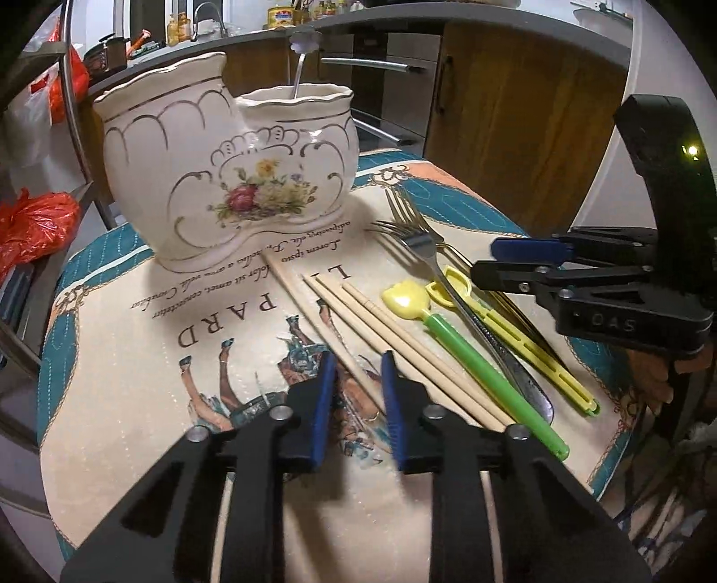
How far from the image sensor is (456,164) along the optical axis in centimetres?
54.9

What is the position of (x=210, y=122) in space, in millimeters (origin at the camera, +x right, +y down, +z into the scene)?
(-74, -88, 107)

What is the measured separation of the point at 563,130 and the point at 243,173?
48.1cm

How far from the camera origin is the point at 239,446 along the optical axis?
6.2 cm

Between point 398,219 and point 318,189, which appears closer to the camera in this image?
point 318,189

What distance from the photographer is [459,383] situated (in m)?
0.122

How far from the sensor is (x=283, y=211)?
6.80 inches

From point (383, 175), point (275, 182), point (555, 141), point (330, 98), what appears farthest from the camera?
point (555, 141)

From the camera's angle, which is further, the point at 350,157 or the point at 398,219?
the point at 398,219

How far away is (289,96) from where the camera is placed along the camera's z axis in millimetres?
166

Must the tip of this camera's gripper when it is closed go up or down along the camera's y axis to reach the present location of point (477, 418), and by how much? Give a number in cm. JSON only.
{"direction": "down", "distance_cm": 2.3}

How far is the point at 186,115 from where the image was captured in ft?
0.309

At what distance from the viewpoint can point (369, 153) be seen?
0.298 meters

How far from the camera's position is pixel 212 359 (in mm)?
125

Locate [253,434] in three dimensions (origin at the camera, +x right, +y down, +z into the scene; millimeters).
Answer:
(-29, 40, 67)

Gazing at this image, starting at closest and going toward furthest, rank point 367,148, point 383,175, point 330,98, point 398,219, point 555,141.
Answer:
point 330,98, point 398,219, point 383,175, point 555,141, point 367,148

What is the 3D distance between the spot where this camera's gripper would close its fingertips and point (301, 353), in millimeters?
27

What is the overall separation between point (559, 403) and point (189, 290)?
9.15 inches

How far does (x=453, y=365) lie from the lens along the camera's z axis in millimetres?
131

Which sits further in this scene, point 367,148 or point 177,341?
point 367,148

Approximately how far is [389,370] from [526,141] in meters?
0.501

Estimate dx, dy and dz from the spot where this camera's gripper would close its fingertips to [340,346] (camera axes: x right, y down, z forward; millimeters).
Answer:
(-7, -9, 5)

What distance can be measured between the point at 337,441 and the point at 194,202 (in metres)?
0.138

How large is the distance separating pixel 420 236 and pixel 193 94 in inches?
6.21

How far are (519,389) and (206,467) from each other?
0.453 ft

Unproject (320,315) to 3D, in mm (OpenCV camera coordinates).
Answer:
(-19, 11, 148)

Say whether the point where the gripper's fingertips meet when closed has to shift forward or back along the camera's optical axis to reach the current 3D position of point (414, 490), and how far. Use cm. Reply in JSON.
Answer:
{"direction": "back", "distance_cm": 4.0}
